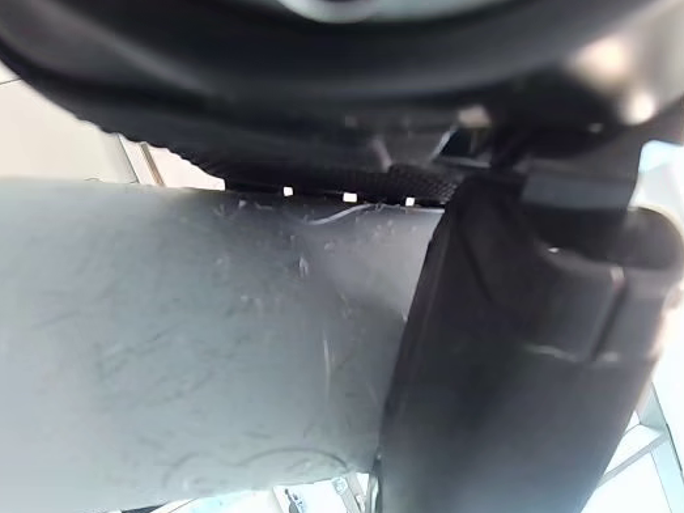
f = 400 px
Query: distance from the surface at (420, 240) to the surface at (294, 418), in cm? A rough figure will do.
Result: Approx. 5 cm.
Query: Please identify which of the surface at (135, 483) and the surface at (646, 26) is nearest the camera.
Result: The surface at (646, 26).
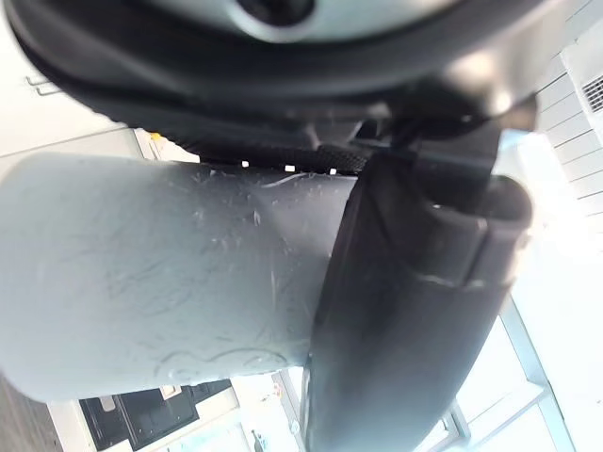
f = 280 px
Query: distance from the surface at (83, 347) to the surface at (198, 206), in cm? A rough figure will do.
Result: Approx. 4 cm.
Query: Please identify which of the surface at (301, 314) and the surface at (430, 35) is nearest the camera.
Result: The surface at (430, 35).
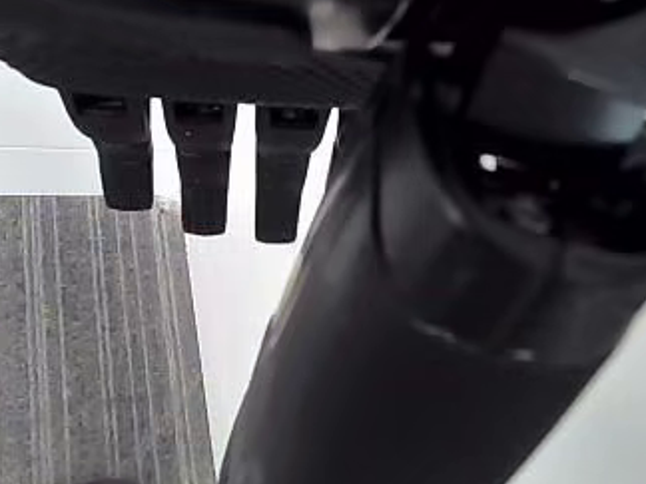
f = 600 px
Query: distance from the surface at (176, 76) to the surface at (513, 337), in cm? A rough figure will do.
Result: Approx. 5 cm.
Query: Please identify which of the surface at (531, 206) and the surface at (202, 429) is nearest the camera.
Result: The surface at (531, 206).
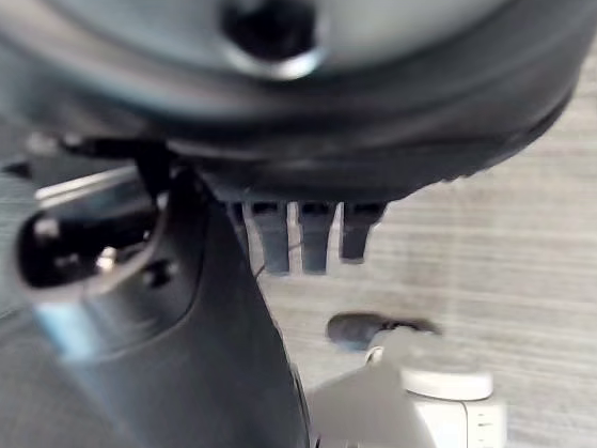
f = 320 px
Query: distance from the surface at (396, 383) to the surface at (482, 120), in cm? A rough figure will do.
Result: Approx. 21 cm.
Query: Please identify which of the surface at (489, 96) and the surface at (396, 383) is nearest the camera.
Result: The surface at (489, 96).
